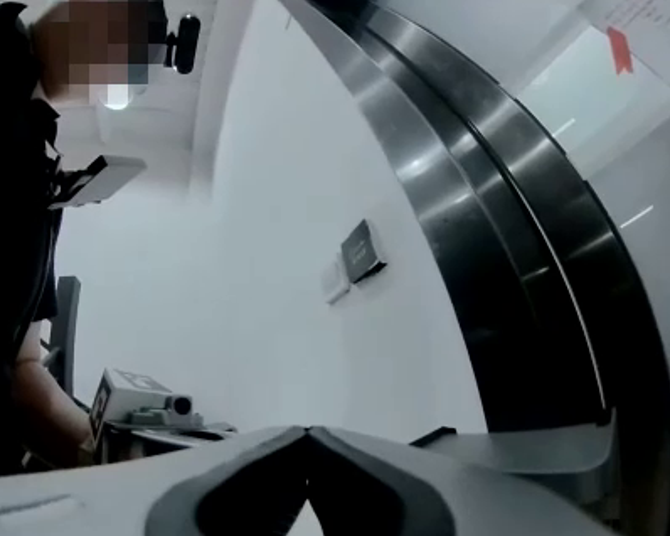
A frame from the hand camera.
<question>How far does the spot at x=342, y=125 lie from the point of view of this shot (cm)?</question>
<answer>The depth is 56.0 centimeters.</answer>
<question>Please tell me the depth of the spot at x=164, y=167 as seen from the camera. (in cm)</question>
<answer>It's about 307.3 centimeters away.</answer>
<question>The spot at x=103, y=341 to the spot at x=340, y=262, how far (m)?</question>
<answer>Close to 2.884 meters.</answer>
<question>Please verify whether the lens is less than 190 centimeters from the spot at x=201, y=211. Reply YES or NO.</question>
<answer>NO</answer>
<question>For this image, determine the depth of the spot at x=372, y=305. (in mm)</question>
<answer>Somewhere near 443 millimeters.</answer>
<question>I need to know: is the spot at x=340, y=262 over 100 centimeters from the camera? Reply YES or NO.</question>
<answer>NO</answer>
